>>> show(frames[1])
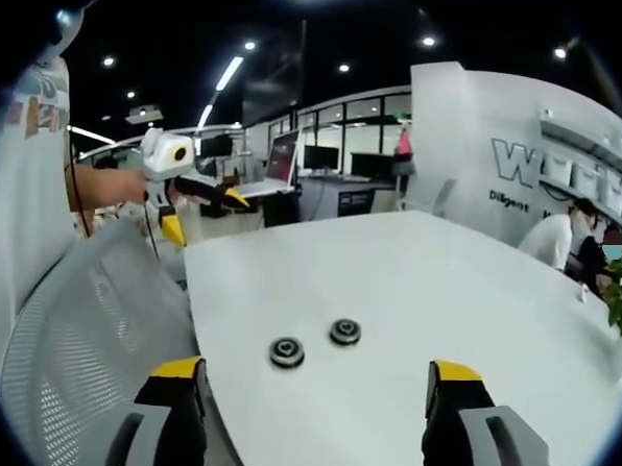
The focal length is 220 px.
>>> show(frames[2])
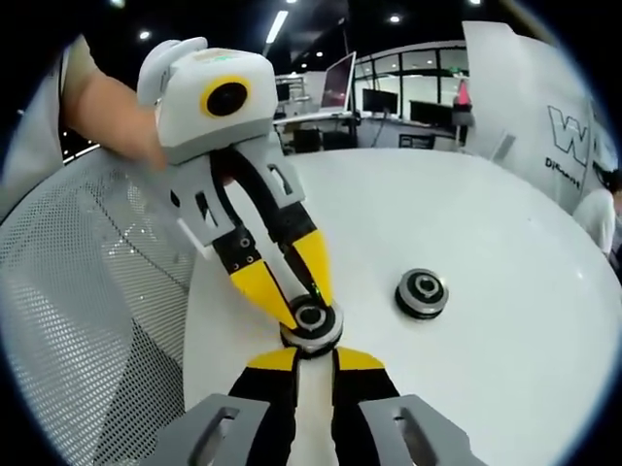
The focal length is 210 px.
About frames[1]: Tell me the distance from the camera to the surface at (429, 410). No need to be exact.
8 cm
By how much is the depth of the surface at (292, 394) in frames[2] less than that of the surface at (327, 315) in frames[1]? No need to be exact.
26 cm
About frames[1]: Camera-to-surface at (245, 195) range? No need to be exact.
76 cm
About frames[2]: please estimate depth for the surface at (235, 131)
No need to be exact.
9 cm
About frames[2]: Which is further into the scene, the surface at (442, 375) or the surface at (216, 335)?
the surface at (216, 335)
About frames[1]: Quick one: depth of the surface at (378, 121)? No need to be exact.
345 cm
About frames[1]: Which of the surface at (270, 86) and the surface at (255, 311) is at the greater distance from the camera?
the surface at (270, 86)
